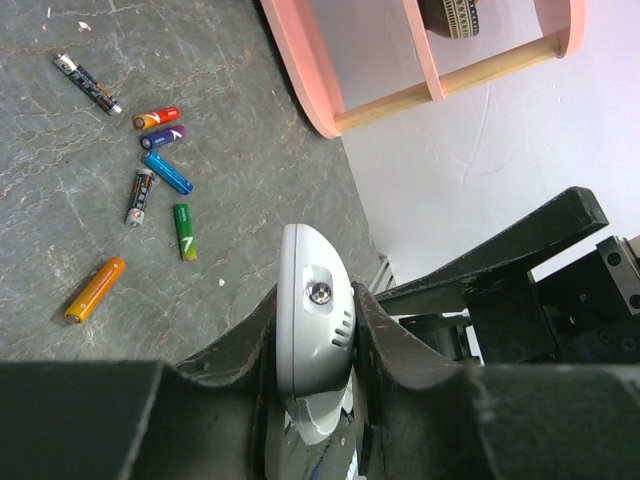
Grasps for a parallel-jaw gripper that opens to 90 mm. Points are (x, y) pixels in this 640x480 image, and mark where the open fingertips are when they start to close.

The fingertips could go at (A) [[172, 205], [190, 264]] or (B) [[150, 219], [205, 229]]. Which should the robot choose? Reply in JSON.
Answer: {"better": "B", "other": "blocked"}

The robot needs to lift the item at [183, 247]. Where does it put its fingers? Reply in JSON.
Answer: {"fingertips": [[156, 231], [202, 237]]}

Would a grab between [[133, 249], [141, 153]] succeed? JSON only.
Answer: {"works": false, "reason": "blocked"}

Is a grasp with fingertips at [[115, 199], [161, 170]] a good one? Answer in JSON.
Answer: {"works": false, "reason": "slips"}

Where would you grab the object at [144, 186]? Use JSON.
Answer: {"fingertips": [[116, 187], [153, 209]]}

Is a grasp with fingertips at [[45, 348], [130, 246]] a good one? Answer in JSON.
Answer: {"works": true}

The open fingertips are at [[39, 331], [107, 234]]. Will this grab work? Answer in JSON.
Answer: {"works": false, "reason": "slips"}

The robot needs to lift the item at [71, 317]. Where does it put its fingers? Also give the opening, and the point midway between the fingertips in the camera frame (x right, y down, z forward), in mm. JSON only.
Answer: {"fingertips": [[56, 341], [121, 247]], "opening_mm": 67, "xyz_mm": [-131, 27, 218]}

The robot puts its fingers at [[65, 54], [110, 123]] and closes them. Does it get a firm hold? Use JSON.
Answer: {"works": false, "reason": "slips"}

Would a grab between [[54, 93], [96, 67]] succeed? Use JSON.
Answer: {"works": true}

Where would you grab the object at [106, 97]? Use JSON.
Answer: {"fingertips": [[76, 102], [96, 74]]}

